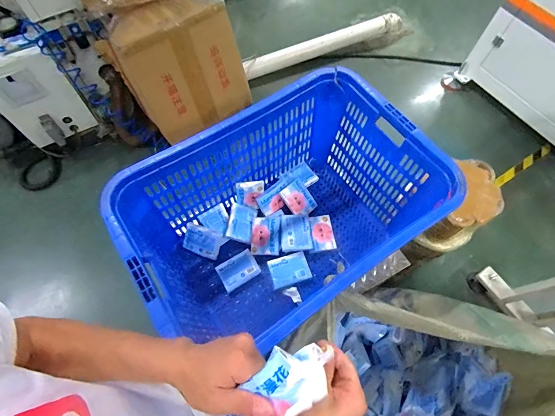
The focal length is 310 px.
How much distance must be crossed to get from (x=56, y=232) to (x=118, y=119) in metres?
0.881

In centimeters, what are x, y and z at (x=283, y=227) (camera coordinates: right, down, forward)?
(2.0, 6.3, 102.4)

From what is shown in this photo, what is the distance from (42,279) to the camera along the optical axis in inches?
80.11

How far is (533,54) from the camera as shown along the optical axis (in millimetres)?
2094

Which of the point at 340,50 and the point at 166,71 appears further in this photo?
the point at 340,50

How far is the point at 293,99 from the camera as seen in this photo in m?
0.894

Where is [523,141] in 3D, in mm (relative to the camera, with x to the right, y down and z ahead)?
(1785, -484, 2287)

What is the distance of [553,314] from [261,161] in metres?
1.543

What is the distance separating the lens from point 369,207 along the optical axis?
111.4cm

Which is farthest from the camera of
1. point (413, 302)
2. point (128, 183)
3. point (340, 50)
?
point (340, 50)

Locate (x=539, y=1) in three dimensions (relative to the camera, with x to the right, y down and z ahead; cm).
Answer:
(157.5, -124.1, 189.3)

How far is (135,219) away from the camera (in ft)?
2.686

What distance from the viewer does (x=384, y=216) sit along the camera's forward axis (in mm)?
1076

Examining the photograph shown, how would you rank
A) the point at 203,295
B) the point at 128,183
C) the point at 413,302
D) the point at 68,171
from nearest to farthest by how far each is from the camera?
the point at 128,183 < the point at 413,302 < the point at 203,295 < the point at 68,171

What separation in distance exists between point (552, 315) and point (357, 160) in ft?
4.156

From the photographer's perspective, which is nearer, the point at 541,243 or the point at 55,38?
the point at 55,38

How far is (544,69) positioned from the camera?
2089 mm

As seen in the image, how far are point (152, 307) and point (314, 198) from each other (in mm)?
727

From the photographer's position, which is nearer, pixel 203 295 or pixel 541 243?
pixel 203 295

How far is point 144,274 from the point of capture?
2.089 feet

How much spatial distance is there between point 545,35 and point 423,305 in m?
2.195

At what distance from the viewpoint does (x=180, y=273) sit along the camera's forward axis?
3.131ft

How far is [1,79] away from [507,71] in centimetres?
315.3
